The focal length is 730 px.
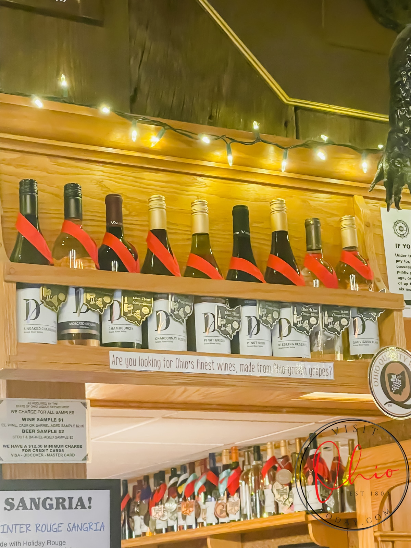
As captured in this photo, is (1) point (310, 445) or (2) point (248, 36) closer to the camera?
(2) point (248, 36)

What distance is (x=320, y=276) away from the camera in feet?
5.77

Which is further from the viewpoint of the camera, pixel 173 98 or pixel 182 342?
pixel 173 98

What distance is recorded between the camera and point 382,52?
7.29ft

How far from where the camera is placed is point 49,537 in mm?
1398

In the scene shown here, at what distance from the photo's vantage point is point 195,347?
1.52 metres

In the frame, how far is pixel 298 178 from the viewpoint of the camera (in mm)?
1903

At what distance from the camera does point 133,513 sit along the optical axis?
3416 mm

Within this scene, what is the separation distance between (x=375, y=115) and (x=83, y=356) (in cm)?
125

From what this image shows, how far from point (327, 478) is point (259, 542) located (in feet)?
1.71

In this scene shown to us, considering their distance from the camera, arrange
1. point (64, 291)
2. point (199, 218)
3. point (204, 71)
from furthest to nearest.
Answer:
1. point (204, 71)
2. point (199, 218)
3. point (64, 291)

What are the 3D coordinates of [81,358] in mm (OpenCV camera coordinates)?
(-228, 155, 1342)

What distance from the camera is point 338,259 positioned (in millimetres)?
1894

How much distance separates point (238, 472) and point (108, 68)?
1621 millimetres

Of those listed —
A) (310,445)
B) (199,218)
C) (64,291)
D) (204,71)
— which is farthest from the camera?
(310,445)

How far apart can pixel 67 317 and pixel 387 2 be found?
150 centimetres

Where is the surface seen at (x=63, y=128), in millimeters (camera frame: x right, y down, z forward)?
(-309, -315, 1589)

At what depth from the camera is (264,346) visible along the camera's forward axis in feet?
5.05

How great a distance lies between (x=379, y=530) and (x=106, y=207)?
4.00 ft

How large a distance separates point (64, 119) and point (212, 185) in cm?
42

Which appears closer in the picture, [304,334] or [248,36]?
[304,334]

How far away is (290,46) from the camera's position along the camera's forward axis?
209 centimetres

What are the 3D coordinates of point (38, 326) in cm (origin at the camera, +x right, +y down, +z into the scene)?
(-30, 10, 133)
